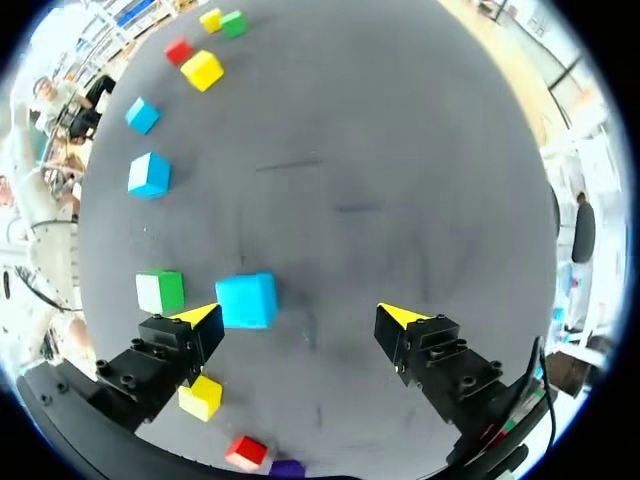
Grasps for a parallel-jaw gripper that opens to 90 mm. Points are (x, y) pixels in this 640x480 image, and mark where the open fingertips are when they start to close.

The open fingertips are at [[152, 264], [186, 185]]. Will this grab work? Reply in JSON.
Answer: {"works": false, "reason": "misses"}

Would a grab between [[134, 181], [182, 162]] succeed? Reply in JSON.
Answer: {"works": true}

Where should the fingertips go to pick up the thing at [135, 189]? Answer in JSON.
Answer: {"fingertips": [[133, 213], [183, 141]]}

